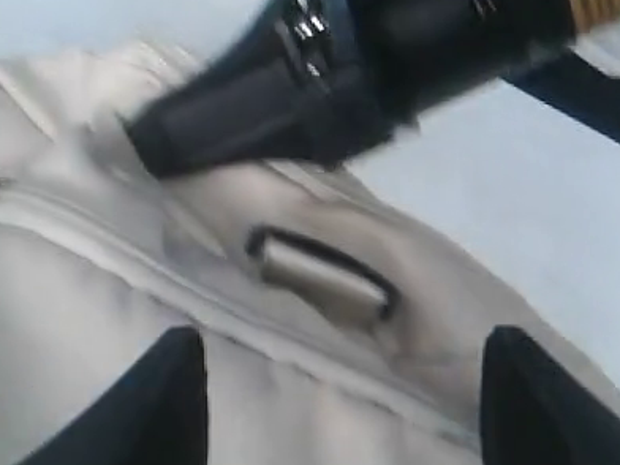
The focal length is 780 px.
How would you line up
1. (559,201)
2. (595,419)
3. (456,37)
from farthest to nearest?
(559,201) > (456,37) > (595,419)

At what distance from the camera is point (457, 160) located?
466 mm

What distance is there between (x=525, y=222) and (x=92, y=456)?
0.39 metres

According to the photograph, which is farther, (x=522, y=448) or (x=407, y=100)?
(x=407, y=100)

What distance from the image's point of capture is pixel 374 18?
207 mm

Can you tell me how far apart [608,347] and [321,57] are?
0.26m

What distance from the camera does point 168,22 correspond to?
0.46 meters

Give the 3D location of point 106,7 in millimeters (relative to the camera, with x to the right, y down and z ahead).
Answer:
(-120, -133, 456)

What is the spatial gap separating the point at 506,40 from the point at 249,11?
319 millimetres

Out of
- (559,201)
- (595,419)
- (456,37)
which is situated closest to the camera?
(595,419)

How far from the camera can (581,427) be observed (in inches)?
3.43

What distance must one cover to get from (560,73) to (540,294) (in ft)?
1.49

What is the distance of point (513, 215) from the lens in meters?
0.45

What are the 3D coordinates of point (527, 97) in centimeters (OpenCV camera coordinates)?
(15.4, -9.5, 54.0)

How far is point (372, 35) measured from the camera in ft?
0.69

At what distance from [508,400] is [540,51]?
0.439ft

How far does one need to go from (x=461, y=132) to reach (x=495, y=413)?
39.3 cm

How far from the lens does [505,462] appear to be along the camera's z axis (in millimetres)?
107

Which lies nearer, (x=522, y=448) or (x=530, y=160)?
(x=522, y=448)

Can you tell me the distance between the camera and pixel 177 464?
10.3 cm

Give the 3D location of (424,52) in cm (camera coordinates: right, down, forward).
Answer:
(3.1, -4.9, 20.9)

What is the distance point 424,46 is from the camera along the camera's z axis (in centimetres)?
20.8
